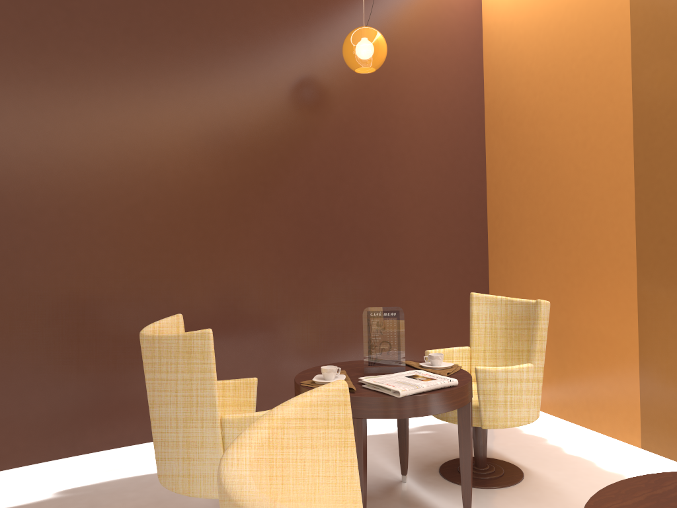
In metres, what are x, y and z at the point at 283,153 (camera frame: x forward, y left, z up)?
(4.24, 0.40, 0.73)

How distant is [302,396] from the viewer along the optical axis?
3.89ft

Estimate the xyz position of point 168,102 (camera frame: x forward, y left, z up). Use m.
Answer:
(3.88, 1.12, 1.00)

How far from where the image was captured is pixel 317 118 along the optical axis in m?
4.34

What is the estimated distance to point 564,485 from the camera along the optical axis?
319 centimetres

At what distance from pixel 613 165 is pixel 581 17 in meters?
1.02

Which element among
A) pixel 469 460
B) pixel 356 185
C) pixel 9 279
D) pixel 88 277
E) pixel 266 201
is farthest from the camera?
pixel 356 185

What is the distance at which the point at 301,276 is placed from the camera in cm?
428

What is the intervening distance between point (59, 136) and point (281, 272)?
168cm

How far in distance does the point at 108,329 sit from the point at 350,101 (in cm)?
237

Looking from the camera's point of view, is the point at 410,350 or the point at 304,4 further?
the point at 410,350

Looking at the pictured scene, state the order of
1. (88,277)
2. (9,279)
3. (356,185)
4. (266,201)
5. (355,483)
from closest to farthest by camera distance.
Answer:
(355,483), (9,279), (88,277), (266,201), (356,185)

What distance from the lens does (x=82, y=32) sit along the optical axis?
362 centimetres

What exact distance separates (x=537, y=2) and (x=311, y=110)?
1796 mm

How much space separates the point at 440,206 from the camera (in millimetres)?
4723

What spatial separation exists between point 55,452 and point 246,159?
2.21 meters

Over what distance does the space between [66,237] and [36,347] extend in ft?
2.20

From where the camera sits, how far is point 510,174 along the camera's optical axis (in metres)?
4.56

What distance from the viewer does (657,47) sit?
10.7 feet

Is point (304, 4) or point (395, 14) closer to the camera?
point (304, 4)

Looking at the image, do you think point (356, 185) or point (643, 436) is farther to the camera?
point (356, 185)

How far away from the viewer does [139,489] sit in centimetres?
327

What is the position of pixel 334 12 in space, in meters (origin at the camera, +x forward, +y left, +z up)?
(4.41, 0.03, 1.82)
